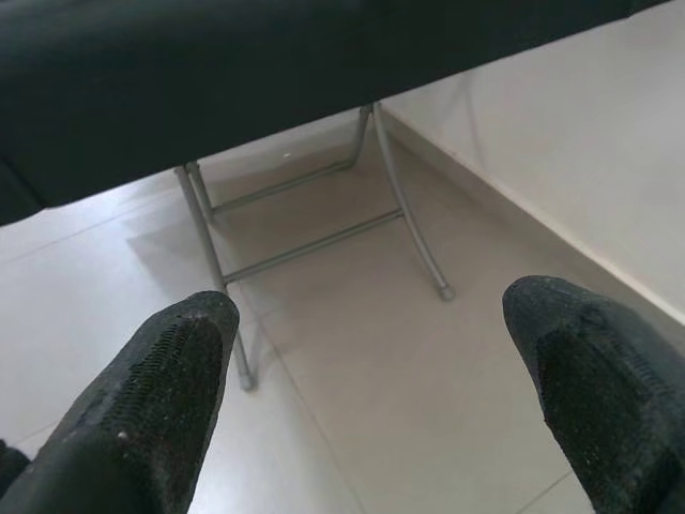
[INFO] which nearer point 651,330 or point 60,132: Point 651,330
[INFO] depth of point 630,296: 0.918 m
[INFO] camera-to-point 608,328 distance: 0.070 m
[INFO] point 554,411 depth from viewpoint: 0.080 m
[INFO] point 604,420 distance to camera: 0.068 m
